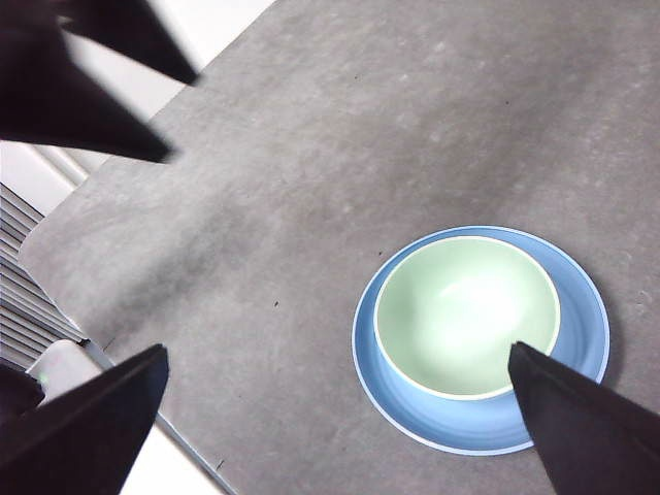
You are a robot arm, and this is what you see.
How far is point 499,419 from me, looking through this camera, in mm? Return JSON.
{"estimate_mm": 349}

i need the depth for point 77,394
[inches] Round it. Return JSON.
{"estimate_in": 4}

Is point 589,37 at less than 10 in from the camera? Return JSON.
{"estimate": false}

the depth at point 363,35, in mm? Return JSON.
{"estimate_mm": 734}

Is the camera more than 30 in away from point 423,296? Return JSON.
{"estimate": false}

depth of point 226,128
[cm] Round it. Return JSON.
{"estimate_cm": 71}

